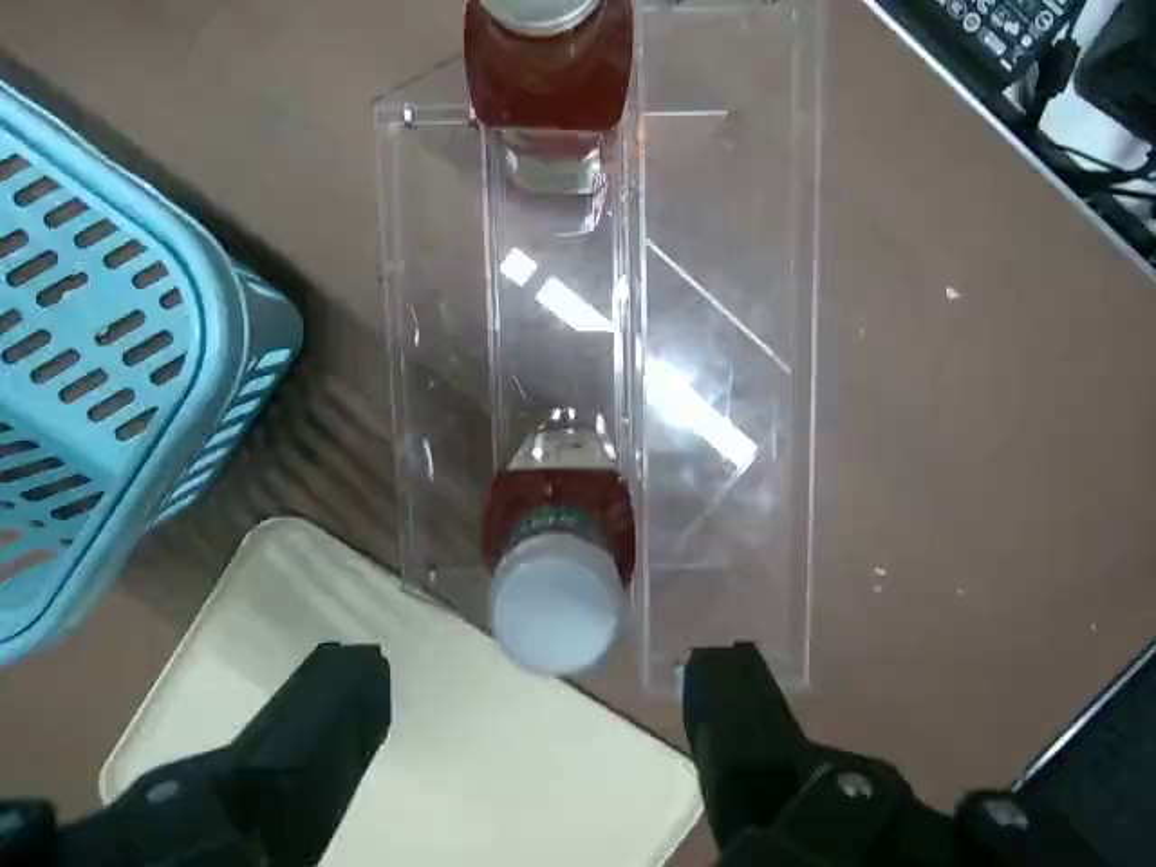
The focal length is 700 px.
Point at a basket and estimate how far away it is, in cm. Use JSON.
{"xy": [147, 347], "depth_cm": 46.3}
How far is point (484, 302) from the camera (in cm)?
46.3
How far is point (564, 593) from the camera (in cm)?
20.2
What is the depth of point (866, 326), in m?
0.470
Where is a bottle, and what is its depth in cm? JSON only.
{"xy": [560, 513], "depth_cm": 24.5}
